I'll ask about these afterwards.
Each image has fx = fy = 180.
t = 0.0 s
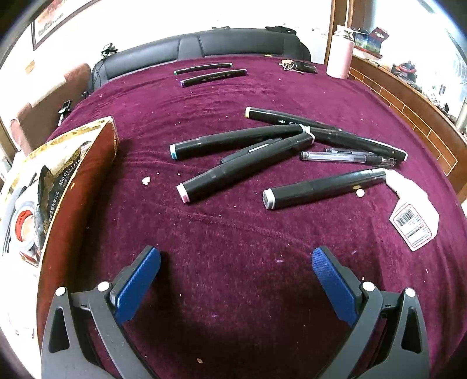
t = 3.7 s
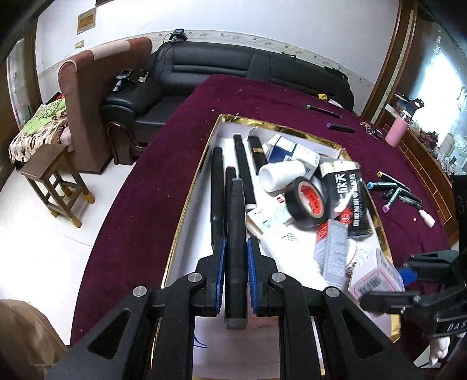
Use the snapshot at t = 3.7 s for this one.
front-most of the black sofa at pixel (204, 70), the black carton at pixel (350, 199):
The black carton
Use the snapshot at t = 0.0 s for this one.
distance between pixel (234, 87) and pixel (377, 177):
11 in
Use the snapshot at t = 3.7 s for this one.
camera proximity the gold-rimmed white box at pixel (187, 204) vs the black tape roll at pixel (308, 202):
The gold-rimmed white box
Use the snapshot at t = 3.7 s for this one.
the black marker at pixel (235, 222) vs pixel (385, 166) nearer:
The black marker at pixel (235, 222)
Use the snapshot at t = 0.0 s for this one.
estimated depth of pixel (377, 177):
6 in
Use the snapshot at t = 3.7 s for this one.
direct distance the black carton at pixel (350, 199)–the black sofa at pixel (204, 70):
56 in
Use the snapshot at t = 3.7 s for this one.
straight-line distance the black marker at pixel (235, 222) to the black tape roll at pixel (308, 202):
4 in
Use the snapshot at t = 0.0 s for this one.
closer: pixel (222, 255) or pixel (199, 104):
Pixel (222, 255)
